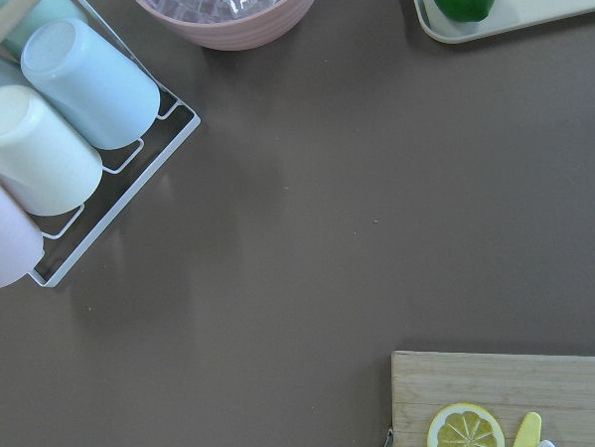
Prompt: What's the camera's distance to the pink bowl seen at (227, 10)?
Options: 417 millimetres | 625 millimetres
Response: 417 millimetres

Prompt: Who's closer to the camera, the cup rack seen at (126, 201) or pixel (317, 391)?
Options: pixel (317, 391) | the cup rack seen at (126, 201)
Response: pixel (317, 391)

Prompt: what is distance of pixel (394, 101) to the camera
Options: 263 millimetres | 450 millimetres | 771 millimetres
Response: 450 millimetres

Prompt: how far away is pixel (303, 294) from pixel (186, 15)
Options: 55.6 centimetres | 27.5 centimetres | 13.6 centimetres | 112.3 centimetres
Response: 27.5 centimetres

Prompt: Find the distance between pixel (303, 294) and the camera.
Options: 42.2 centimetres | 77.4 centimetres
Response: 42.2 centimetres

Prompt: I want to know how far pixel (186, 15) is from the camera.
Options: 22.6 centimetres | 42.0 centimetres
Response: 42.0 centimetres

